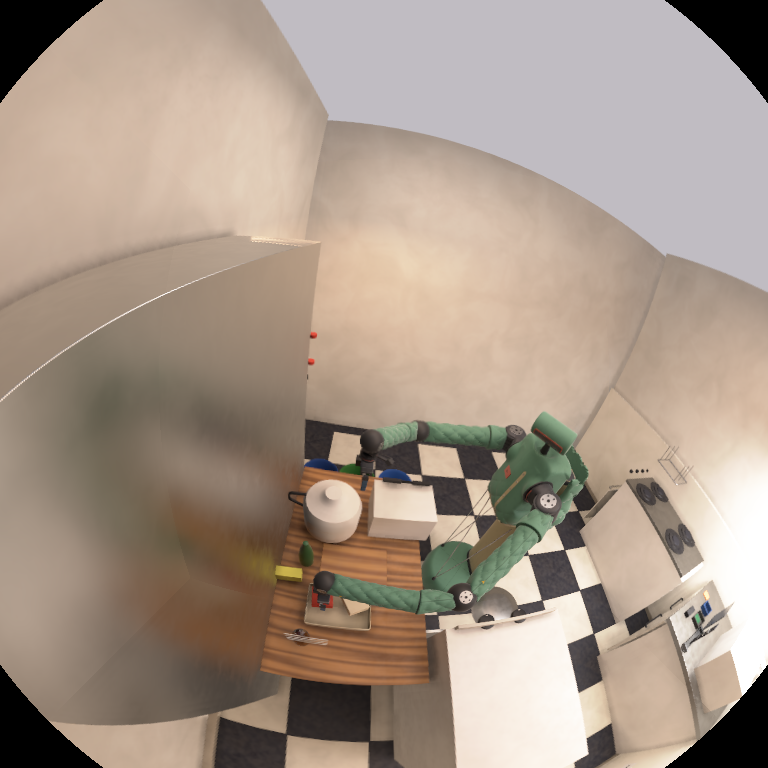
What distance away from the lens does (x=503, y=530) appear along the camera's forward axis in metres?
1.543

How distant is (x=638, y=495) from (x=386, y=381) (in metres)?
2.893

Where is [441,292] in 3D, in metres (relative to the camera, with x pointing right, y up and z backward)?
(0.543, 0.864, -2.578)

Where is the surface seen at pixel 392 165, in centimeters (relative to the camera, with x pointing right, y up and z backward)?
(7.3, 188.3, -197.2)

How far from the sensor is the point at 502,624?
85.4 centimetres

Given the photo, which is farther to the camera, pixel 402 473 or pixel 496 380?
pixel 496 380

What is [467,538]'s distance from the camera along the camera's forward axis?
2.295 metres

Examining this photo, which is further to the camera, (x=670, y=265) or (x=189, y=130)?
(x=670, y=265)

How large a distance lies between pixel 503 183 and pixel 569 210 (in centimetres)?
76.8

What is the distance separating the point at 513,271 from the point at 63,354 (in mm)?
2969

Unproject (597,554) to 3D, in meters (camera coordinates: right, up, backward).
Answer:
(2.234, -1.784, -2.031)

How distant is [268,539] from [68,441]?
3.160ft

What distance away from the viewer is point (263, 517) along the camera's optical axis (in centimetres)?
83.7

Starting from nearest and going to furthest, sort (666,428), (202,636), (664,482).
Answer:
1. (202,636)
2. (664,482)
3. (666,428)

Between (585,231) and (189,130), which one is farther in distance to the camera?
(585,231)

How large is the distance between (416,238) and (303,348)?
173.9 centimetres

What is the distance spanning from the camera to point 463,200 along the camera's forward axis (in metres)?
2.122

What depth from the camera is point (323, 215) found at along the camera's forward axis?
2.202m

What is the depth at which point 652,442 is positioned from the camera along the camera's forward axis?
215.1 centimetres

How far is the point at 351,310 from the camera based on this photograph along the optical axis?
267.2 cm

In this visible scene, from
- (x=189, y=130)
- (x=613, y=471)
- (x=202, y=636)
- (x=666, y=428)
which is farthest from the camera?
(x=613, y=471)

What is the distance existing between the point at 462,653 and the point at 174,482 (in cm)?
117.9

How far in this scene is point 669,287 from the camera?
2.025 meters
